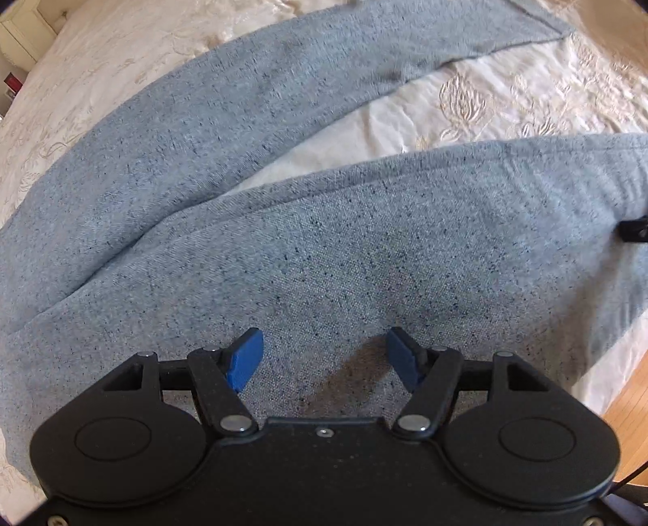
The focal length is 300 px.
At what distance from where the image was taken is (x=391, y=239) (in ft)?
0.528

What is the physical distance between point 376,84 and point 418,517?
258mm

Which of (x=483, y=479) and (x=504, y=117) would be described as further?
(x=504, y=117)

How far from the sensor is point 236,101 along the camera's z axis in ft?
0.707

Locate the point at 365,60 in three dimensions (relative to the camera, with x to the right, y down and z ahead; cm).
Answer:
(3.1, -17.9, 21.7)

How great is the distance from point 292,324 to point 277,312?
0.035ft

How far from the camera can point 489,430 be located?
5.4cm

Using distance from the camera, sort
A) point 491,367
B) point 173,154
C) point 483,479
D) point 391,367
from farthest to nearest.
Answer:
point 173,154 → point 391,367 → point 491,367 → point 483,479

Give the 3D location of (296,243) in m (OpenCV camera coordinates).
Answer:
(-0.018, -0.013, 0.166)

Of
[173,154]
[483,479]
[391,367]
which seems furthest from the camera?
[173,154]

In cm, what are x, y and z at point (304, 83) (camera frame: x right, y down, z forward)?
(-2.0, -15.0, 21.6)

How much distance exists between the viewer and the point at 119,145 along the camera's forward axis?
8.60 inches

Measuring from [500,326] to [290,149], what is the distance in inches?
7.08

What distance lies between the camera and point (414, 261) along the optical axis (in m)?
0.157

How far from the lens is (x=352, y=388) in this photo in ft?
0.492

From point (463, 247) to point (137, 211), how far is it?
8.95 inches

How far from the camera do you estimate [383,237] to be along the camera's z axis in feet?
0.531

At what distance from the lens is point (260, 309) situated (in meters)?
0.162

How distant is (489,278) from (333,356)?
96 millimetres

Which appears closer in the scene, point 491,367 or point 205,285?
point 491,367

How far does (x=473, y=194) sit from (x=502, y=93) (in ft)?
0.417

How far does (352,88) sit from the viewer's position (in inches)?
8.30

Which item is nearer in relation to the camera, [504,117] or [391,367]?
[391,367]
